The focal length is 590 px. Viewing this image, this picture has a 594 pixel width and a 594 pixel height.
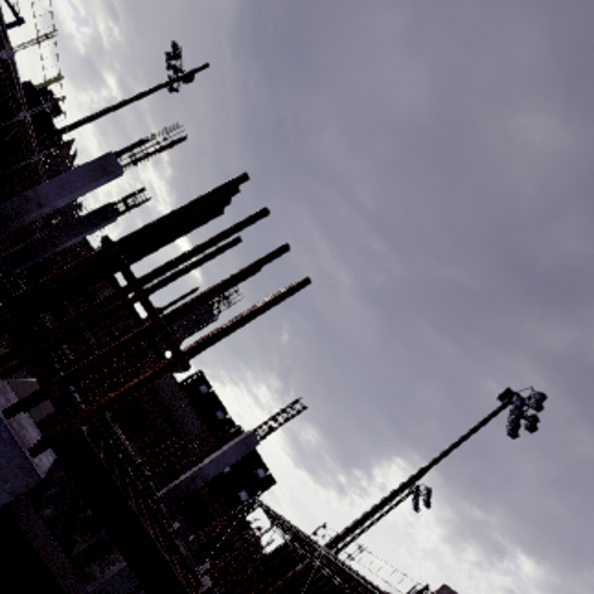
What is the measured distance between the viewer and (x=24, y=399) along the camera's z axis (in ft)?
5.96

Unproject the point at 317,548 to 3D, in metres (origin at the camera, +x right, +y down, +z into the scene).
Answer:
(0.58, 7.39, 16.71)

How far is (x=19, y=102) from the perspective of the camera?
2111 centimetres

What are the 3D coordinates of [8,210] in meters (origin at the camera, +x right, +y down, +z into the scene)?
(-7.75, -2.25, 15.79)

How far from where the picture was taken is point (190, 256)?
6.72 ft

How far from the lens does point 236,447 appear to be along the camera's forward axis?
21.8m

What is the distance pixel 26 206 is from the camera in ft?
52.4

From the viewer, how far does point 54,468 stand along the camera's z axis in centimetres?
2229

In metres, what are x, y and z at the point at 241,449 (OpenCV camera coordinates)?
(-2.09, 5.84, 21.83)

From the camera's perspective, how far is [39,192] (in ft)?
52.9

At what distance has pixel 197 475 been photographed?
2117 centimetres

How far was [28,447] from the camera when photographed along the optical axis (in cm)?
184
